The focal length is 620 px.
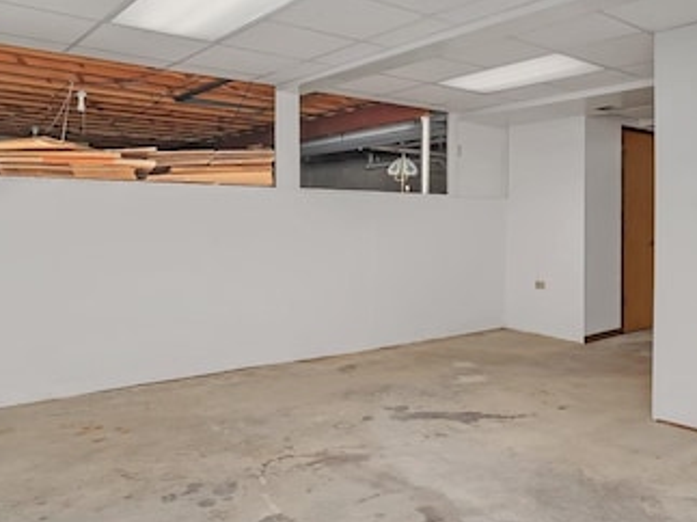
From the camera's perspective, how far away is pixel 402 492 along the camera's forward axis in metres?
2.99

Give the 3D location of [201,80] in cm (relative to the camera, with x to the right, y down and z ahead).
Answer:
(-119, -154, 545)

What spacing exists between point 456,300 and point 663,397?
3.23 meters

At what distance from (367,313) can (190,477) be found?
10.4ft

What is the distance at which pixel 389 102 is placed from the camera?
20.4 ft

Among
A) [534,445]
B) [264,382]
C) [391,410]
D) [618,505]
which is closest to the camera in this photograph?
[618,505]

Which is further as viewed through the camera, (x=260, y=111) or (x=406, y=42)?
(x=260, y=111)

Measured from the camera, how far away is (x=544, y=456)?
3337mm

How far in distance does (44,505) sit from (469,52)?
358 centimetres

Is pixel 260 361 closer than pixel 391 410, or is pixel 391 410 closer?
pixel 391 410

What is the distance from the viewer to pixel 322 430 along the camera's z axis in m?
3.93

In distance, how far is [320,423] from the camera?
4055 mm

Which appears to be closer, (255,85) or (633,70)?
(633,70)

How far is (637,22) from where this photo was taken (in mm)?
3445

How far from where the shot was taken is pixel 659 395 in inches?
149

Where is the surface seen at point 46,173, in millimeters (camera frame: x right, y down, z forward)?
(-2203, -672, 5052)

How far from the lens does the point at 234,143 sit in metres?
6.16

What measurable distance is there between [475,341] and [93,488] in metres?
4.20

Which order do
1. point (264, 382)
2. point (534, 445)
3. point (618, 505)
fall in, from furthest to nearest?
point (264, 382), point (534, 445), point (618, 505)

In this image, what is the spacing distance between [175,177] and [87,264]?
0.96m

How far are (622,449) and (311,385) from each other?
245cm

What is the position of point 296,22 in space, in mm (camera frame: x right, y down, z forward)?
(-291, -1463, 3817)

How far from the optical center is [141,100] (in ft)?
19.3
